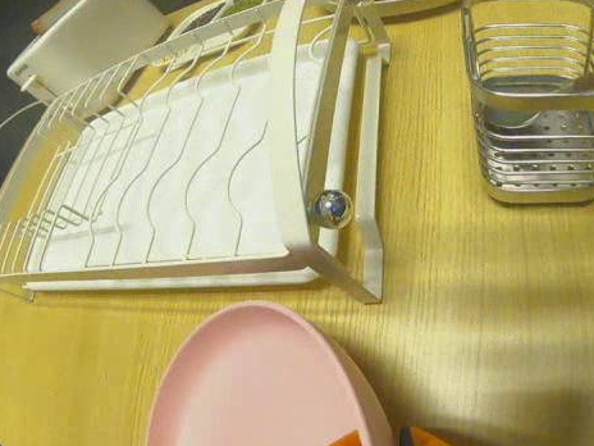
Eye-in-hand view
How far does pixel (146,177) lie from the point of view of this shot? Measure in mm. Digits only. 372
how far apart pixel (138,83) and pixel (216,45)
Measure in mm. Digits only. 143
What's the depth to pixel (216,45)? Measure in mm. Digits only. 447
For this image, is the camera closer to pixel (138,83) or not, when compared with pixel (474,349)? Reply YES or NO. NO
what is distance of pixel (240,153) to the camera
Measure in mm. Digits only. 326
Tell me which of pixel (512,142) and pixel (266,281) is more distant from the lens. pixel (266,281)
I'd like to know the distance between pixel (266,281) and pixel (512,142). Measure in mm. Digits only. 155
